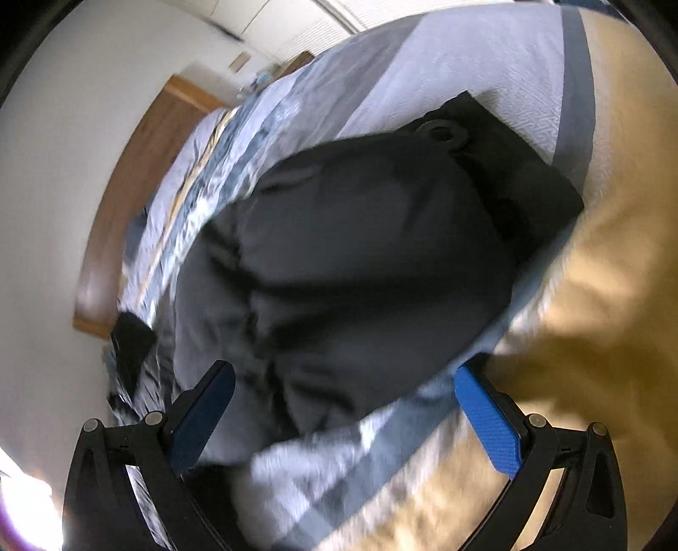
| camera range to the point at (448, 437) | 10 centimetres. |
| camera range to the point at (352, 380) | 10 centimetres. |
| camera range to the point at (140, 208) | 120 centimetres. |
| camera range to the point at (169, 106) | 102 centimetres. |
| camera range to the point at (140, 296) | 108 centimetres. |
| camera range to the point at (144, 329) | 40 centimetres. |
